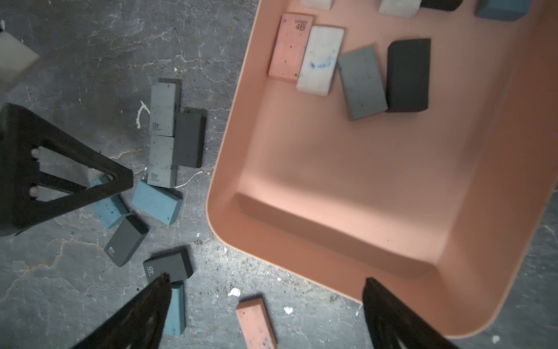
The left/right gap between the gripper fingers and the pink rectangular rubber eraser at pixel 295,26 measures two centimetres right.
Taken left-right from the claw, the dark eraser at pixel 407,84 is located ten centimetres right.
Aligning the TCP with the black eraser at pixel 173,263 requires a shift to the left.
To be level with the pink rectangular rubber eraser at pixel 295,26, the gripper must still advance twelve centimetres.
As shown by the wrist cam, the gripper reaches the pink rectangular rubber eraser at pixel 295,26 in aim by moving up.
